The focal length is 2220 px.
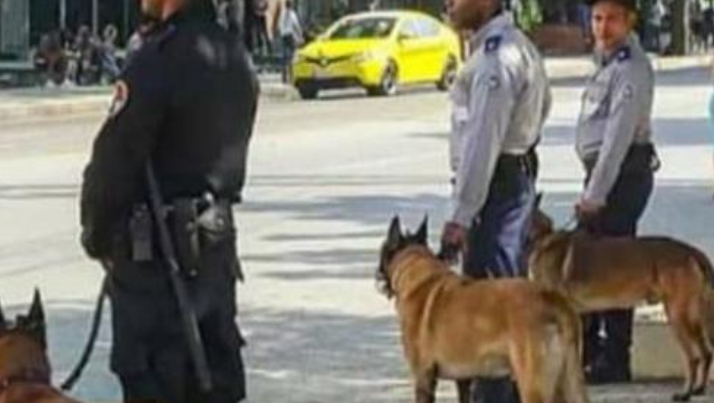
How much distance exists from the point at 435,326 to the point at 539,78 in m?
1.12

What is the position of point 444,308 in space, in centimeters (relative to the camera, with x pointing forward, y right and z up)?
(771, 30, -37)

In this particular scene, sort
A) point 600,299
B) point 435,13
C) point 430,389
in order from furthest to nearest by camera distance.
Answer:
point 435,13 → point 600,299 → point 430,389

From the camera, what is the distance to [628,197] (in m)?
10.4

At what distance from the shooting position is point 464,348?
25.3ft

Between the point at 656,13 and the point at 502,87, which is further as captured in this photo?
the point at 656,13

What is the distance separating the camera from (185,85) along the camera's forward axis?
19.3 ft

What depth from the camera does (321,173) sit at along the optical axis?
2177 cm

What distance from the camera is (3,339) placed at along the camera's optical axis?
609 centimetres

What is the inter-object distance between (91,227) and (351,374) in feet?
16.2

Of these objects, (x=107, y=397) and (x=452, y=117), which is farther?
(x=107, y=397)

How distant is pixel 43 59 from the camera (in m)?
40.9

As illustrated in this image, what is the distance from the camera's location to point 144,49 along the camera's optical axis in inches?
232

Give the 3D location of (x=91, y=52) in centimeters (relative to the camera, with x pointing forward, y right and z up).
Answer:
(4210, -506, 285)

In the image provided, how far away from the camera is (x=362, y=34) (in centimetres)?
4050

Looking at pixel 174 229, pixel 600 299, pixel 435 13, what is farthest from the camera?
pixel 435 13

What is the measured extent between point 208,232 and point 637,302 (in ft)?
13.6

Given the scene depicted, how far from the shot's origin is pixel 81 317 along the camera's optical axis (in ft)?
40.2

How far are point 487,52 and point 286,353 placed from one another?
3579 mm

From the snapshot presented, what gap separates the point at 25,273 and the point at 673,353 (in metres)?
5.05

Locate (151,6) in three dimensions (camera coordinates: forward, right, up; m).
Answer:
(5.94, -0.55, 0.52)

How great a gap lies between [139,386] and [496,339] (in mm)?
1884

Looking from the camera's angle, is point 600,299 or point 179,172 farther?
point 600,299
